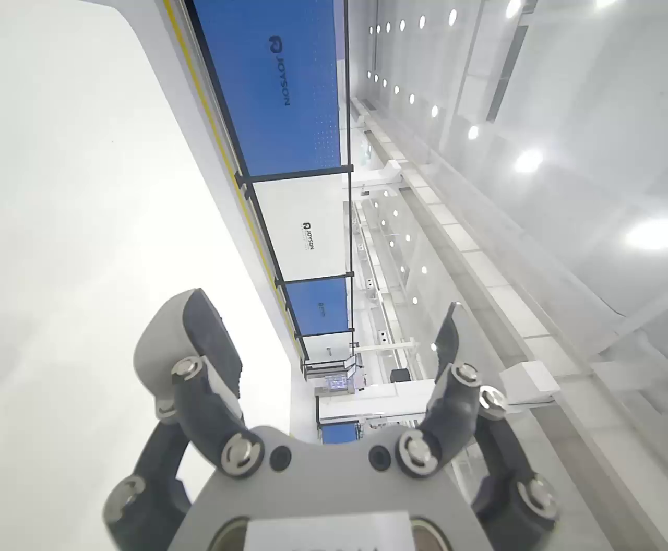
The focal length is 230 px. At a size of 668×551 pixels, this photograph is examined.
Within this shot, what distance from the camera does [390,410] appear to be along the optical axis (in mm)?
3410

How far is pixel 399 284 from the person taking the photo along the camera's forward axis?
5673 millimetres

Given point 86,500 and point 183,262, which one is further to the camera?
point 183,262

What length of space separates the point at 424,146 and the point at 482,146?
173.1 cm

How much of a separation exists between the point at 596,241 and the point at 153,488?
12.618 feet

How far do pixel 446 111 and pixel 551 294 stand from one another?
3.673 m

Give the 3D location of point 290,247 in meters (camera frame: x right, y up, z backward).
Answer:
(-0.300, 0.267, -2.126)

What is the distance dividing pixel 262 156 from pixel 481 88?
4047mm

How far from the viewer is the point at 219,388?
77 mm

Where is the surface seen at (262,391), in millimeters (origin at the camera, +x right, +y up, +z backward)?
(-175, -331, -667)

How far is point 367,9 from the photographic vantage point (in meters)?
6.059

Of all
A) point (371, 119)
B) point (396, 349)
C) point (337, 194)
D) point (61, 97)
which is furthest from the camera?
point (371, 119)

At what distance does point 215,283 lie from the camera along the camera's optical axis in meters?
0.401

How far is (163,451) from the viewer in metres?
0.074

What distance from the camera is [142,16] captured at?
114.1 centimetres

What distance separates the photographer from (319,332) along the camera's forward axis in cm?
296.4

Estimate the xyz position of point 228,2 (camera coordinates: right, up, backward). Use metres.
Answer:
(-0.455, 1.315, -1.112)

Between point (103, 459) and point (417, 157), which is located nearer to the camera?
point (103, 459)

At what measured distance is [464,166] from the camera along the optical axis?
416.9cm

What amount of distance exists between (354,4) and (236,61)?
7635 millimetres

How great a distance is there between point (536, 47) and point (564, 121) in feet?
3.370

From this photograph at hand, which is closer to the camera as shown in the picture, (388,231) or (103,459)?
(103,459)

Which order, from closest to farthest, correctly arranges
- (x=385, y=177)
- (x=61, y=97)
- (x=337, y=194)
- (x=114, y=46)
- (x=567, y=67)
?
(x=61, y=97)
(x=114, y=46)
(x=337, y=194)
(x=567, y=67)
(x=385, y=177)
